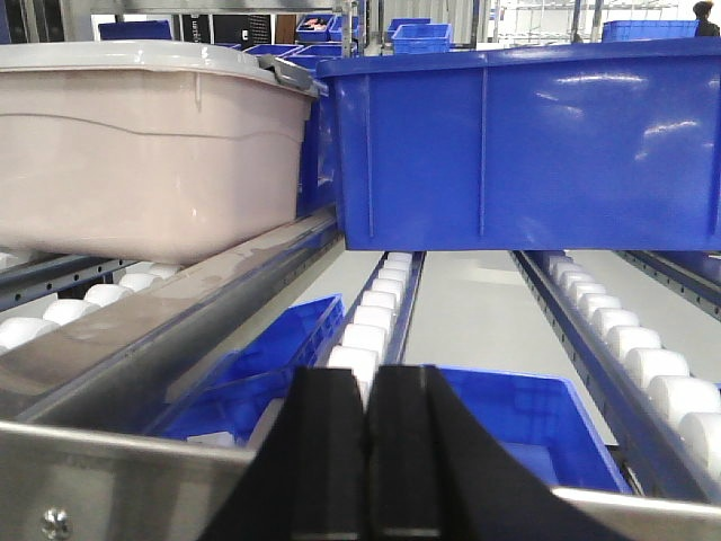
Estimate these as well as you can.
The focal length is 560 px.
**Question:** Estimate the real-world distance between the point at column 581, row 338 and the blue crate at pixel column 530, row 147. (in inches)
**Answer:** approx. 7.6 inches

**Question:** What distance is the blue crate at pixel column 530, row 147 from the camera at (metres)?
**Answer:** approx. 0.482 metres

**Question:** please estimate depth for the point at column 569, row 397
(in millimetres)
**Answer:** approx. 1084 millimetres

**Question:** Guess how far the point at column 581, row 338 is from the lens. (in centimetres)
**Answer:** approx. 35.8 centimetres

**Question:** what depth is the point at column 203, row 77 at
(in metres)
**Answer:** approx. 0.374 metres

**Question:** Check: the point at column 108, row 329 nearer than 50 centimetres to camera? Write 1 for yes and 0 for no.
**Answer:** 1

